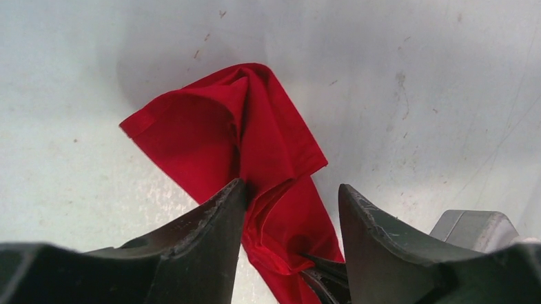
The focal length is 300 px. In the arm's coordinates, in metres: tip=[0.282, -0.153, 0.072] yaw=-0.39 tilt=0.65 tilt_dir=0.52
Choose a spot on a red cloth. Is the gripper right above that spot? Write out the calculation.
Red cloth: at (220, 131)
Where the gripper would land: (280, 179)
Error right in the image ≈ -0.022 m
Error up in the image ≈ 0.019 m
Image right, in the arm's axes = (cos(yaw), sin(yaw)) = (cos(-0.39), sin(-0.39)) = (0.925, -0.380)
Image up, in the arm's axes = (-sin(yaw), cos(yaw)) = (0.380, 0.925)
Move = error right · image right + error up · image up = -0.022 · (0.925, -0.380) + 0.019 · (0.380, 0.925) = (-0.013, 0.026) m
New position = tip + move = (0.282, -0.153) + (-0.013, 0.026) = (0.269, -0.127) m
Distance to move = √((-0.013)² + 0.026²) = 0.029 m
Lined up (within 0.02 m)? 0.029 ≥ 0.02, so no
